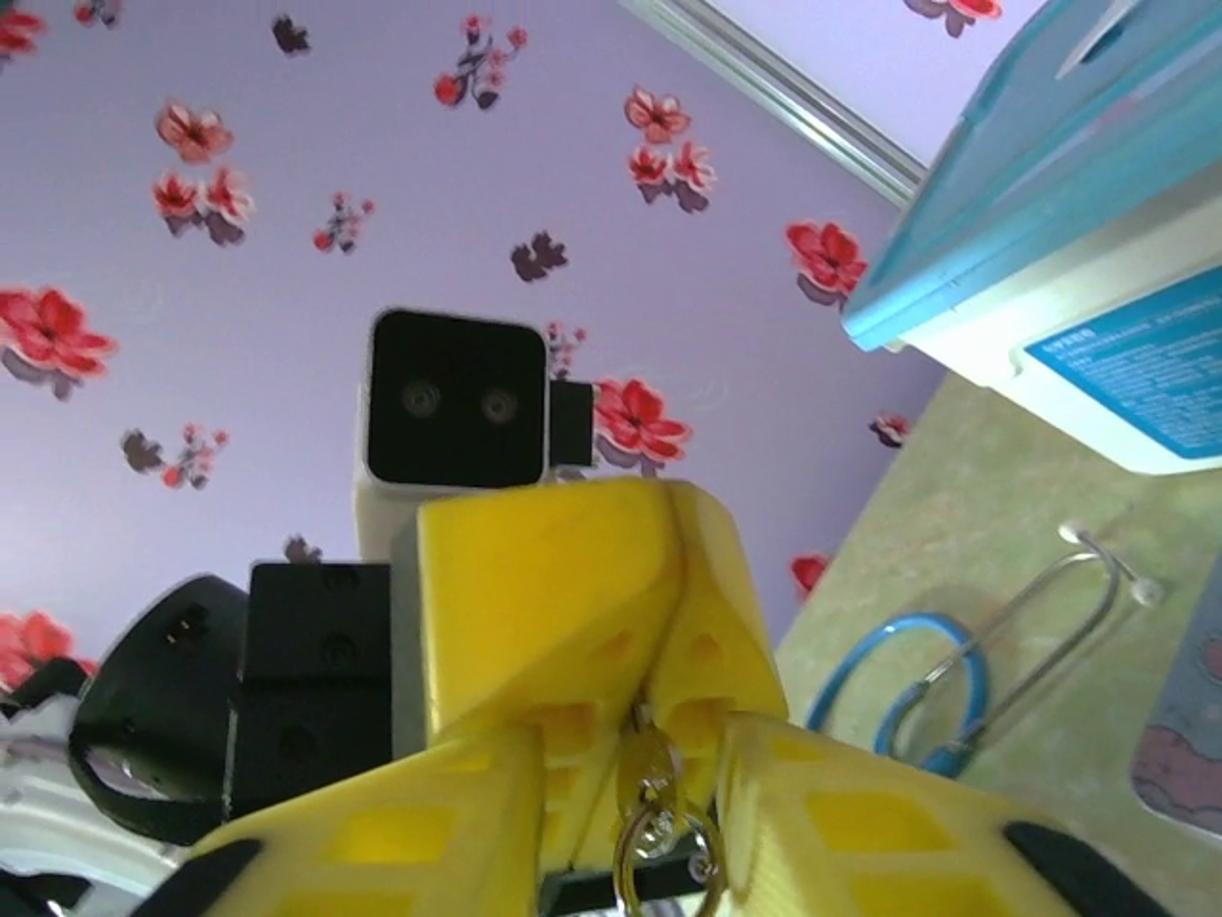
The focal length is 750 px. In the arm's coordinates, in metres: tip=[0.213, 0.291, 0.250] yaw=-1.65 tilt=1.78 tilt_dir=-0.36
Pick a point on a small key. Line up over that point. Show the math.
Small key: pixel (646, 746)
Going straight down, the gripper lands at: (630, 751)
Offset right in the picture ≈ 0.002 m
Offset up in the picture ≈ 0.000 m
Picture right, in the arm's axes = (cos(yaw), sin(yaw)) = (cos(-1.65), sin(-1.65)) = (-0.079, -0.997)
Picture up, in the arm's axes = (-sin(yaw), cos(yaw)) = (0.997, -0.079)
Move = offset right × picture right + offset up × picture up = 0.002 × (-0.079, -0.997) + 0.000 × (0.997, -0.079) = (0.000, -0.002) m
New position = tip + move = (0.213, 0.291) + (0.000, -0.002) = (0.213, 0.289) m
Length of the move = √(0.000² + (-0.002)²) = 0.002 m
Lined up already (within 0.02 m)? 0.002 < 0.02, so yes
